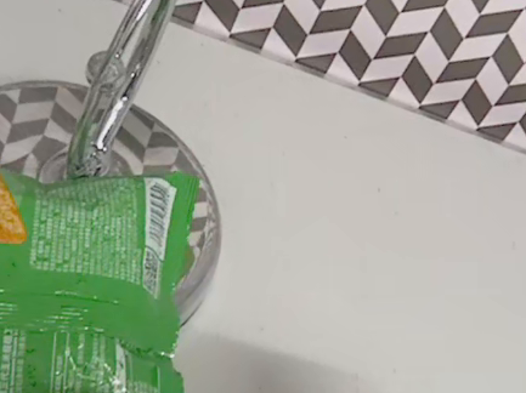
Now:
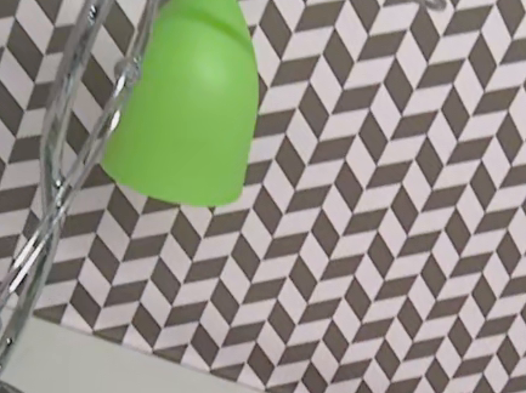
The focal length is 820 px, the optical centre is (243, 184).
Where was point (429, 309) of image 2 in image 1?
out of view
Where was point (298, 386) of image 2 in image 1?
[457, 106]
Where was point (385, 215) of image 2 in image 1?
out of view
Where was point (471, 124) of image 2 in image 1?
out of view
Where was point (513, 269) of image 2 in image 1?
out of view
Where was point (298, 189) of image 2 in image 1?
out of view
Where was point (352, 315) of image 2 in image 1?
out of view
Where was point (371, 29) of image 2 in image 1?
out of view
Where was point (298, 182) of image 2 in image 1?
out of view
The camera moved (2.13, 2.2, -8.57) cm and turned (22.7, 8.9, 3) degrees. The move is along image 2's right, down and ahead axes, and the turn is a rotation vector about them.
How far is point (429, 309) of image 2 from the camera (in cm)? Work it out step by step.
Match in image 1: out of view, so can't triangulate
Depth ≈ 66.5 cm
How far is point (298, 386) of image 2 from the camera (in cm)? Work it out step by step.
Match in image 1: (457, 106)
Lens distortion: small, but non-square pixels can throw off triangulation
Depth ≈ 67.9 cm
